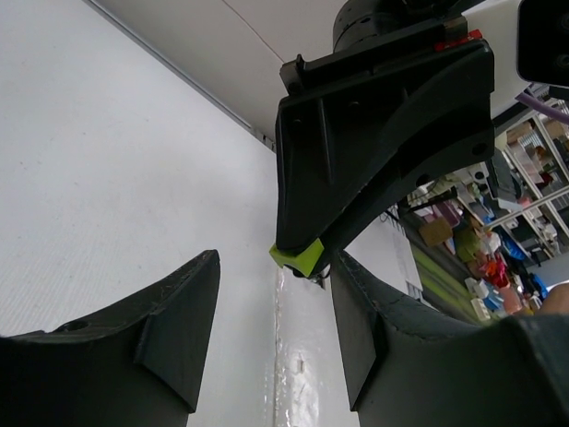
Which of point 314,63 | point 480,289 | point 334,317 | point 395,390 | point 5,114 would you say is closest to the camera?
point 395,390

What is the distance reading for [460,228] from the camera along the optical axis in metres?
4.245

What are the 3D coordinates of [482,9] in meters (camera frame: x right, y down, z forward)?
(0.090, -0.093, 0.163)

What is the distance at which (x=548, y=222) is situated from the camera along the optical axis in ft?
14.490

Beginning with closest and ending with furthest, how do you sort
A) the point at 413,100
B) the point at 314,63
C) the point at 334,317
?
the point at 413,100
the point at 314,63
the point at 334,317

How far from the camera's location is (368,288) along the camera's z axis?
98 mm

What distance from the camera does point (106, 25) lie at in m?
0.647

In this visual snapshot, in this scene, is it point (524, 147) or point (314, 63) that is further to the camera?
point (524, 147)

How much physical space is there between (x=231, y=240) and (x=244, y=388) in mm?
231

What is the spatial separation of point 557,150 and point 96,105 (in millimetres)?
4796

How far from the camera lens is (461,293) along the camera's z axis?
3893 mm

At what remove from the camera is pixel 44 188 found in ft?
1.363

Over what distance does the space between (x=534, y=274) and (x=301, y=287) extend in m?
5.012

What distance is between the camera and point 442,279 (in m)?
3.654

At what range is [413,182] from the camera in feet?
0.586

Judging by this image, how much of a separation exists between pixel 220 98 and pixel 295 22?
0.237 metres

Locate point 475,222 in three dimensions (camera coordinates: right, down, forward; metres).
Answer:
(2.309, 0.112, 4.324)

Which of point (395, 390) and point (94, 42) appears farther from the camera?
point (94, 42)

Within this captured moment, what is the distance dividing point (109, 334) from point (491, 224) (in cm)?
518.7

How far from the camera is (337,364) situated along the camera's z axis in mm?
636

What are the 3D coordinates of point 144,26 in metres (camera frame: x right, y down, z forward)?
(-0.285, -0.380, 0.732)

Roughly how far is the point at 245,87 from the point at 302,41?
16.3 cm

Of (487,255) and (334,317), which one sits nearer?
(334,317)
